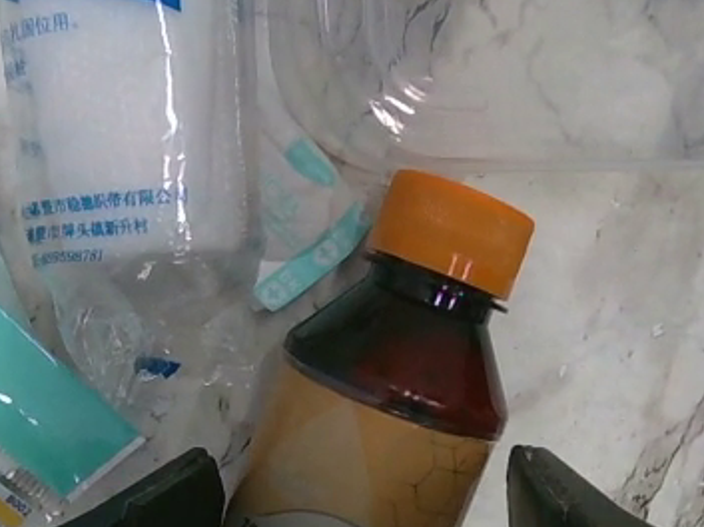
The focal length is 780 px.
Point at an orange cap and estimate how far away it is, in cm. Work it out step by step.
Location: (439, 226)
Endpoints: (384, 204), (524, 258)
Span in pixels = √((524 − 384)² + (258 − 204)²) = 150 px
Physical span ≈ 2.7 cm
Distance = focal length × physical span ÷ span in pixels = 780 × 2.7 ÷ 150 = 14.0 cm
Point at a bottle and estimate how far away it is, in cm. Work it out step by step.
Location: (381, 426)
Endpoints: (264, 415), (474, 486)
Span in pixels = √((474 − 264)² + (486 − 415)²) = 222 px
Physical span ≈ 3.9 cm
Distance = focal length × physical span ÷ span in pixels = 780 × 3.9 ÷ 222 = 13.7 cm
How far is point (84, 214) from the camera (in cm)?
11.2
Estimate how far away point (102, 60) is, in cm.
10.8
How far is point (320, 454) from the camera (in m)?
0.132
